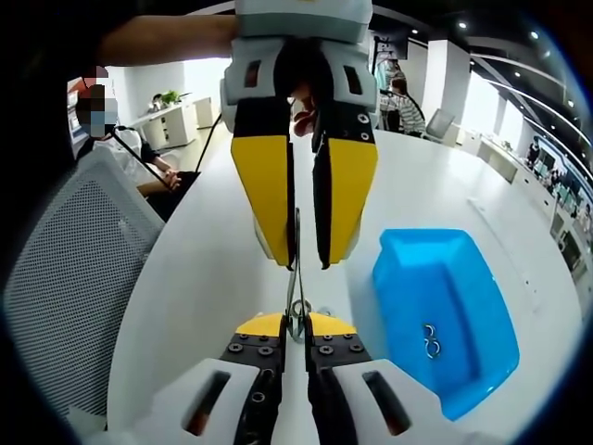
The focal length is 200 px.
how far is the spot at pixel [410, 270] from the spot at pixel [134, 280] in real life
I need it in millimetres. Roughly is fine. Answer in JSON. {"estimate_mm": 334}
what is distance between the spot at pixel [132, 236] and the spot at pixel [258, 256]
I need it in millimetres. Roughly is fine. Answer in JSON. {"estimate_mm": 177}
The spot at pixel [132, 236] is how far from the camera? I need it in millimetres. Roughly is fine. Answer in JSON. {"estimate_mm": 191}
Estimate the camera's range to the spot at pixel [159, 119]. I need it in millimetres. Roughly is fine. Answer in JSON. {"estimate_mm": 2432}
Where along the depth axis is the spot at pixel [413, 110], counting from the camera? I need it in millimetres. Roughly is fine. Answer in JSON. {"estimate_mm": 1620}
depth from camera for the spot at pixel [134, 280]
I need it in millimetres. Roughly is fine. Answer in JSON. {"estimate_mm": 181}
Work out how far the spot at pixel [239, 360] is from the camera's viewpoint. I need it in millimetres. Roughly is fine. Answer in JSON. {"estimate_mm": 61}
